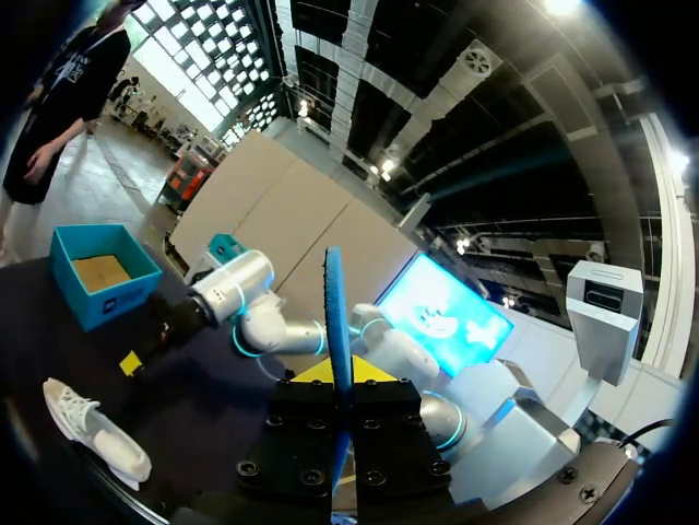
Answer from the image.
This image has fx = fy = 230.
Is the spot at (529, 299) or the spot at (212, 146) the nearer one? The spot at (212, 146)
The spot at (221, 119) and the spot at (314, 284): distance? 7.27 meters
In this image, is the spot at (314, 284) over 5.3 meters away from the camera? No
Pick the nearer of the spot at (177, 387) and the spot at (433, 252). The spot at (177, 387)
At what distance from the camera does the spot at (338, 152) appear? 7.34 meters
